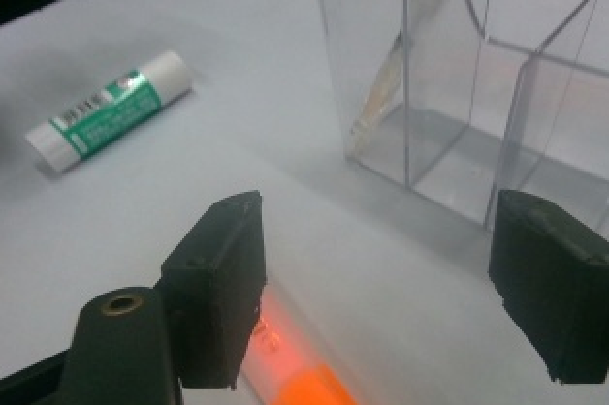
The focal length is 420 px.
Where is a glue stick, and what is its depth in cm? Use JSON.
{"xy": [113, 111], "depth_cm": 24.0}
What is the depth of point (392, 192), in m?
0.206
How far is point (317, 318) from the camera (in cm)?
17.0
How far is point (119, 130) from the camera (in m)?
0.248
